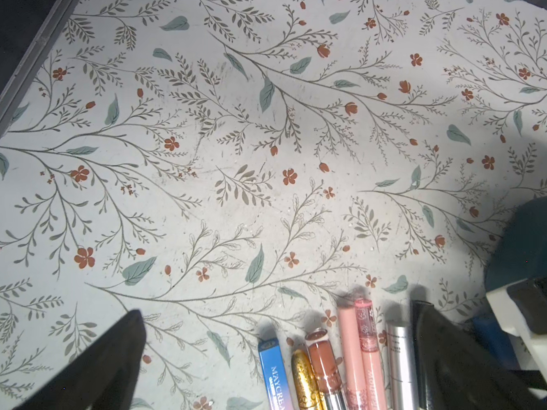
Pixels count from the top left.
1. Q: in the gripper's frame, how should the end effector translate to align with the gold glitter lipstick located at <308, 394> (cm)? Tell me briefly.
2.5 centimetres right and 18.5 centimetres down, roughly.
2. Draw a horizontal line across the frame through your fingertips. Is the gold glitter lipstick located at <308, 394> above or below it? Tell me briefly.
In the frame, the gold glitter lipstick located at <308, 394> is below the fingertips.
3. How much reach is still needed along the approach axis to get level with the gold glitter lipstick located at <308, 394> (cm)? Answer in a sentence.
That'd be 6.8 centimetres.
